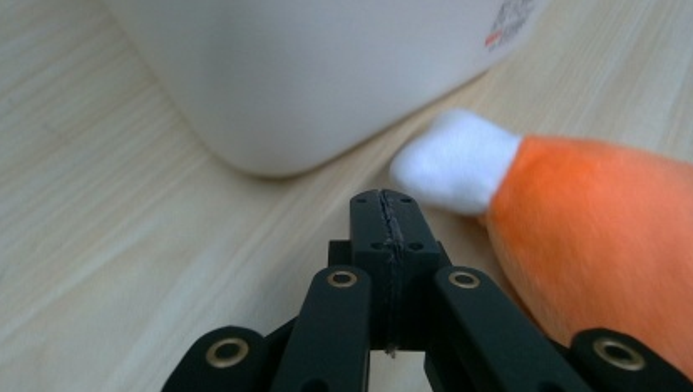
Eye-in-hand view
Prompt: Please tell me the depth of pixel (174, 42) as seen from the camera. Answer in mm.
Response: 102 mm

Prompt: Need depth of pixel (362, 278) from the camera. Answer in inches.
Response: 3 in

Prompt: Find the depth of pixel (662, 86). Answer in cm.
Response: 19 cm

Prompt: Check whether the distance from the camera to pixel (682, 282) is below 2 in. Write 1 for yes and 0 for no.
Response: 0

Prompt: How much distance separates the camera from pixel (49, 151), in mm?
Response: 157 mm

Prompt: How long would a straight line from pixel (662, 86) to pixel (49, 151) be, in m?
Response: 0.30 m

